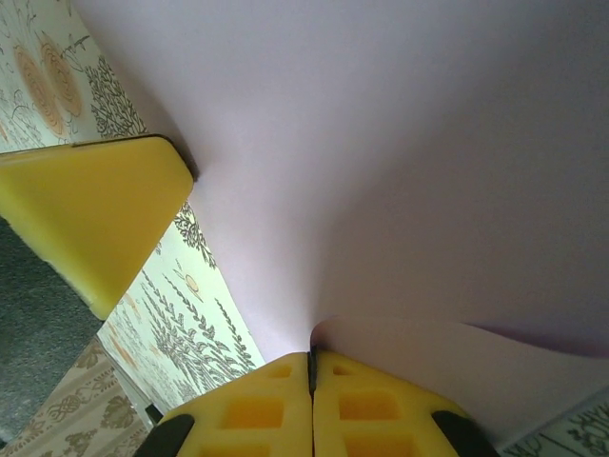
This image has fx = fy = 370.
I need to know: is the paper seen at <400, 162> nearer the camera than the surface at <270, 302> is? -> Yes.
